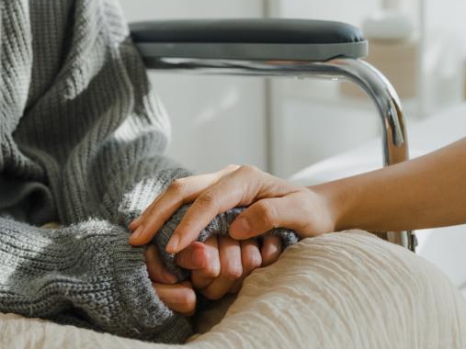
### Give me the depth of the black padded armrest. Reply in plain English.
Somewhere near 1.480 m.

### Measure the straight-line distance from the surface at (42, 86) to the black padded armrest near (249, 39). Reply in plain English.
Estimated: 0.229 m.

### What's the length of the vector from the surface at (144, 291) to the surface at (354, 285)? Reply in plain English.
About 0.181 m.

### camera distance: the surface at (144, 291) less than the surface at (42, 86)? Reply YES or NO.
YES

### From the viewpoint of this shot, is the surface at (354, 285) under 2.2 m away? Reply YES or NO.
YES

### More than 2.7 m between the camera and the surface at (442, 306)? Reply YES or NO.
NO

